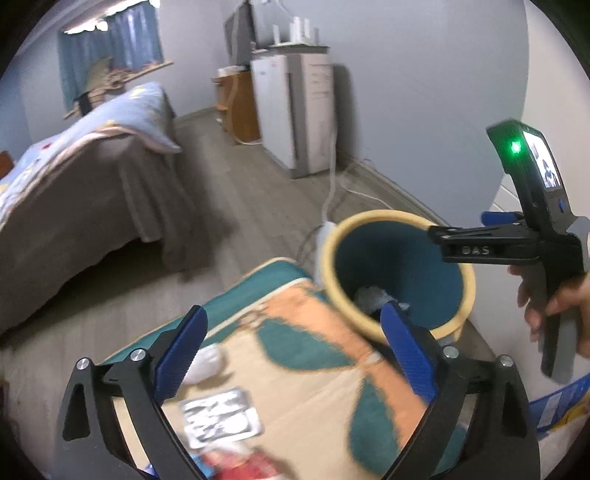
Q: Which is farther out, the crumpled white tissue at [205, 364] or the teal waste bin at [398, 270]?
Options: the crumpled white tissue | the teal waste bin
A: the teal waste bin
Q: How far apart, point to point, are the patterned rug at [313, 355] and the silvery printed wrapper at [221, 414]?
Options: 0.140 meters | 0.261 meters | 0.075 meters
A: 0.140 meters
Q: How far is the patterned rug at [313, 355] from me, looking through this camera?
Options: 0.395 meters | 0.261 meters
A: 0.261 meters
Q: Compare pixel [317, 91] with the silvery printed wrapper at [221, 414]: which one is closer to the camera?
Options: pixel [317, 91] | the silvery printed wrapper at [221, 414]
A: the silvery printed wrapper at [221, 414]
